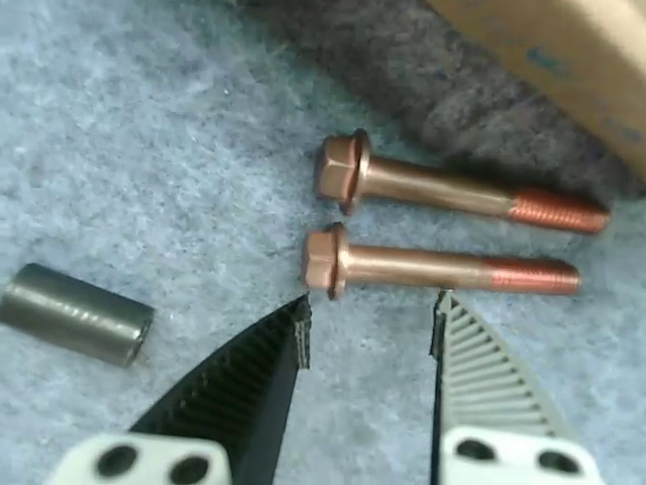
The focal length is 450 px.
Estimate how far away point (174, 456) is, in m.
0.07
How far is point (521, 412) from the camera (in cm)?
8.2
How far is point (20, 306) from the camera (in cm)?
11.3
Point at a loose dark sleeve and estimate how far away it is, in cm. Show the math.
Pixel: (77, 312)
Opposite edges: (62, 346), (86, 283)
Span in the image = √((86 - 62)² + (346 - 283)²) = 67 px
Physical span ≈ 1.7 cm
Distance = focal length × physical span / span in the image = 450 × 1.7 / 67 = 11.4 cm
